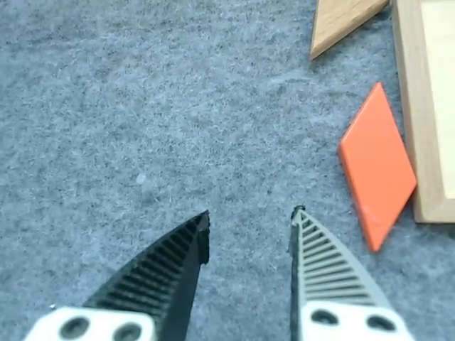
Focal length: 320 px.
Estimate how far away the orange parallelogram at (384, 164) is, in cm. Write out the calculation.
True size ≈ 2.6 cm
Opposite edges: (346, 176), (408, 157)
Apparent size = √((408 − 346)² + (176 − 157)²) = 65 px
Distance = focal length × true size ÷ apparent size = 320 × 2.6 ÷ 65 = 12.8 cm
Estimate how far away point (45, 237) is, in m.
0.164
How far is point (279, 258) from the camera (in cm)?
14.2
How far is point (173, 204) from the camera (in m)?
0.156
